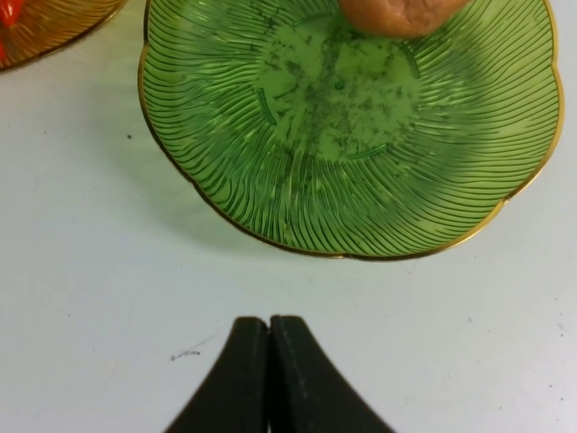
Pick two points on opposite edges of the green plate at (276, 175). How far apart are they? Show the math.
Physical size: about 24.4 cm
Edge pixels: (142, 108), (564, 108)
Size in the image = 564 - 142 = 422 px
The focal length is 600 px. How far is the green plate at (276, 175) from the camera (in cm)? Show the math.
Distance from the camera = focal length * physical size / size in the image = 600 * 24.4 / 422 = 34.7 cm
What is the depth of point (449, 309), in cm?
35.4
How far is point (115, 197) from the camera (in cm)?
37.2
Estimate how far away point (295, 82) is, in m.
0.394
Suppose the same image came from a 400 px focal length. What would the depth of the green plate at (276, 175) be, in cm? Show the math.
Distance from the camera = focal length * physical size / size in the image = 400 * 24.4 / 422 = 23.1 cm
